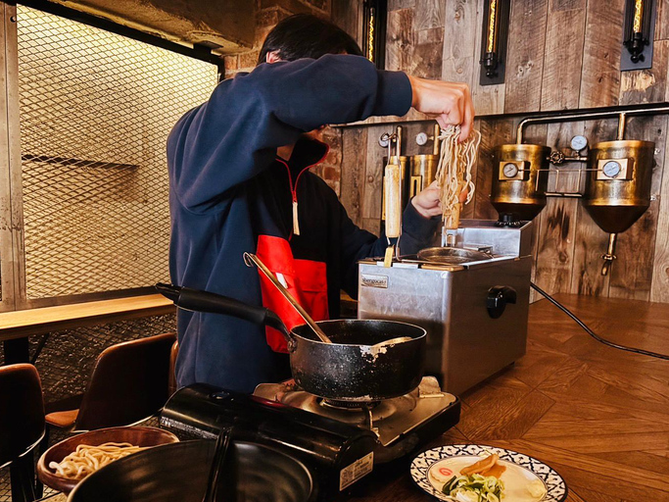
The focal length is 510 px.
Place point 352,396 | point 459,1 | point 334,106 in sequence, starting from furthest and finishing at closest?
point 459,1, point 334,106, point 352,396

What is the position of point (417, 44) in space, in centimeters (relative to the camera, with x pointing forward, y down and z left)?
(290, -118, -48)

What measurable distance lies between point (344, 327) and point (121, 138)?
2188 millimetres

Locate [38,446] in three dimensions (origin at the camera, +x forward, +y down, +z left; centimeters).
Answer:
(188, 72, 108)

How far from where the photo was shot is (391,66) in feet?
9.87

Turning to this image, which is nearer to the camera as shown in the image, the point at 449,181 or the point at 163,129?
the point at 449,181

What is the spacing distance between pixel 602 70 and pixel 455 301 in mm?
2054

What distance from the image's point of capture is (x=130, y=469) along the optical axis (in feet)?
1.57

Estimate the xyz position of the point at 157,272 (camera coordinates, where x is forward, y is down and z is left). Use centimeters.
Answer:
(279, 11, 97)

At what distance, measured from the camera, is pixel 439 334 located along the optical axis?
2.82 feet

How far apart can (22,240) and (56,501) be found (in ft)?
6.35

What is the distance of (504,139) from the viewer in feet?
8.98

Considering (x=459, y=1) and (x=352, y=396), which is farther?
(x=459, y=1)

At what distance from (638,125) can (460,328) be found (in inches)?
81.3

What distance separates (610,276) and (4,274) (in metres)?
2.78

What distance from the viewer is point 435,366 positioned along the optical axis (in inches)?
34.3

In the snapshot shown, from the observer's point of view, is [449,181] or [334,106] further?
[449,181]

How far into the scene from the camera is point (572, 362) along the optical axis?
1203mm

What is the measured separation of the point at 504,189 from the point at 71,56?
2109mm

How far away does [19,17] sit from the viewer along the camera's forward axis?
215cm

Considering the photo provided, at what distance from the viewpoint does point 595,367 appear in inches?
45.7

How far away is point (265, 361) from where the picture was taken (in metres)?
1.13

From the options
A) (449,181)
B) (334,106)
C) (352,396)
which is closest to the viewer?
(352,396)
